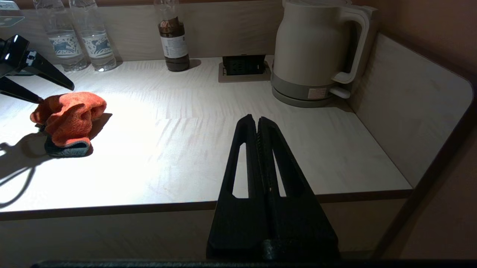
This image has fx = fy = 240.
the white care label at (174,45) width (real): 0.060 m.
